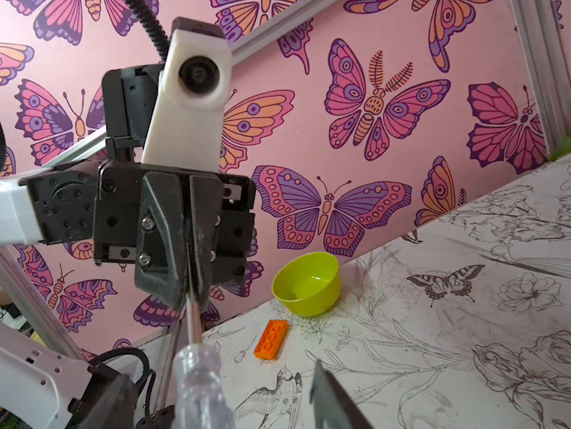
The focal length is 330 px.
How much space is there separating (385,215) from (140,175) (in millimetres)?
571

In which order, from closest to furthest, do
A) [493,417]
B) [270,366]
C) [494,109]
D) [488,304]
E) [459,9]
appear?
[493,417] < [488,304] < [270,366] < [459,9] < [494,109]

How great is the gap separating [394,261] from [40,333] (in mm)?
701

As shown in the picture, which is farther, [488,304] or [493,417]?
[488,304]

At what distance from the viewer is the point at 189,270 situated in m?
0.142

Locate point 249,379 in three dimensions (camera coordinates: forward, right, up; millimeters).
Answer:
(488, -56, -220)

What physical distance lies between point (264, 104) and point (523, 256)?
41.1 centimetres

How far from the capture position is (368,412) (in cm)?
38.6

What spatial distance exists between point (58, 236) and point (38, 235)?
18mm

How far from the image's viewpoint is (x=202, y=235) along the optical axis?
153 mm

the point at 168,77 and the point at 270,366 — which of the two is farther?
the point at 270,366

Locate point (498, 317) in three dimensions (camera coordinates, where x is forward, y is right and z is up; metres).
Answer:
(0.423, 0.226, -0.104)

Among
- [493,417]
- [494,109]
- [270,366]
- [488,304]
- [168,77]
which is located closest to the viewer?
[168,77]

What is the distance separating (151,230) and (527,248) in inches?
19.12

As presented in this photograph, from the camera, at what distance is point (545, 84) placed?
634mm

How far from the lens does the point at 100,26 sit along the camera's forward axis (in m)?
0.503

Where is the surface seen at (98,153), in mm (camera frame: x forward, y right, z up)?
(550, -337, 102)

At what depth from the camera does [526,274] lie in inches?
17.99

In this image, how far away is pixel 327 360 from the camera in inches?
18.20

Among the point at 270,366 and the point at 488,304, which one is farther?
the point at 270,366

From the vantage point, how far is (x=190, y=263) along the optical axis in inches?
5.68

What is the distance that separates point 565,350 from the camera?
369mm

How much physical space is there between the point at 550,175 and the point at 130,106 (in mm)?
617
